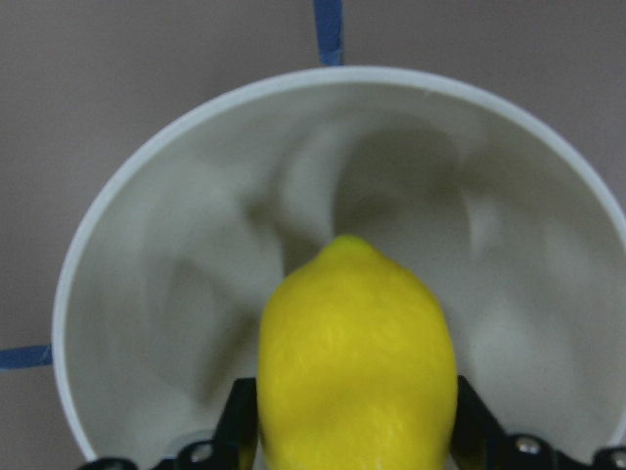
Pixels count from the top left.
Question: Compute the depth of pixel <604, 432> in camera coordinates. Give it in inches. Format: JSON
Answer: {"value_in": 4.8}

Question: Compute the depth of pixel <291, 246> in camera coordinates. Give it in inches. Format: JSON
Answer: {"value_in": 7.2}

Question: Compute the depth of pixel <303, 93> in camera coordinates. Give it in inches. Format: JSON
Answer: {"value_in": 4.1}

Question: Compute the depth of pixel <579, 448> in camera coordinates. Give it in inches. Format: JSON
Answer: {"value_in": 5.0}

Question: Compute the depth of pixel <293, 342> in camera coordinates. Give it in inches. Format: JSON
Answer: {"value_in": 4.9}

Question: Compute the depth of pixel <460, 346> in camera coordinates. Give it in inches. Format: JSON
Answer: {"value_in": 7.2}

